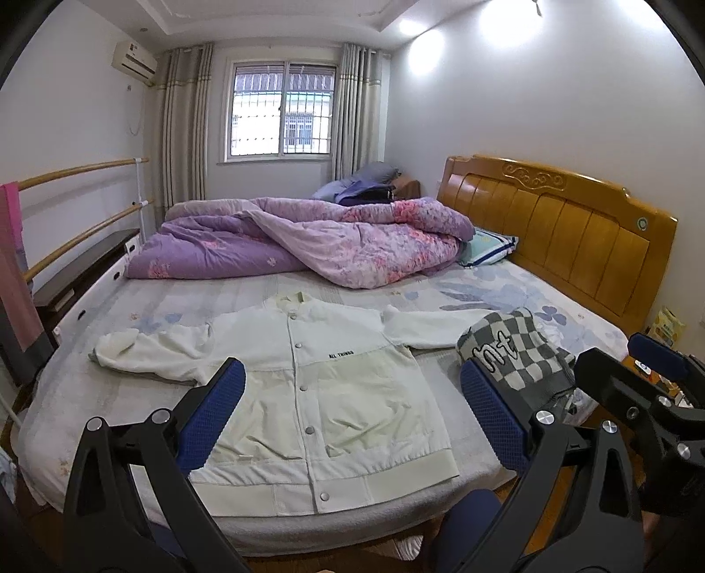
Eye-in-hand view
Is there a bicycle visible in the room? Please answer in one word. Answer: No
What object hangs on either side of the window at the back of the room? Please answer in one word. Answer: Curtains
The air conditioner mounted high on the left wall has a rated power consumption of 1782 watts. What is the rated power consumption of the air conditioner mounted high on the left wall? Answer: The rated power consumption of the air conditioner is 1782 watts.
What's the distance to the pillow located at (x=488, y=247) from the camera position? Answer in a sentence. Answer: The camera depth at the pillow located at (x=488, y=247) is 1.29 meters.
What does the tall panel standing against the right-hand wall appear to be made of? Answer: It appears to be made of wood.
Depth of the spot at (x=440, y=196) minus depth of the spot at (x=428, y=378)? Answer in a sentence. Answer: From the viewpoint, the spot at (x=440, y=196) is farther than the spot at (x=428, y=378) by approximately 1.41 meters.
